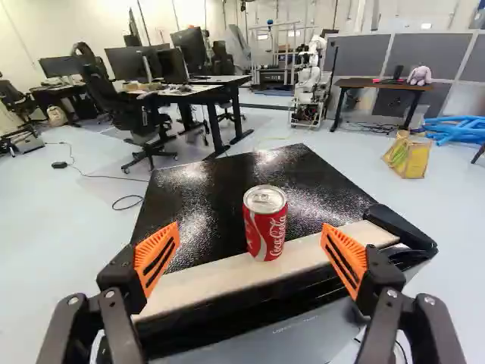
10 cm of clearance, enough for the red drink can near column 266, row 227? Yes
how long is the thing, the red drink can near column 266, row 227 Approximately 11.3 cm
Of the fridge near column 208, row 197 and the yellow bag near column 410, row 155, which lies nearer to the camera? The fridge
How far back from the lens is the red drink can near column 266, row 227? Approximately 22.6 cm
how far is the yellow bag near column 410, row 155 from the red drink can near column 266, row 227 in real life Approximately 207.1 cm
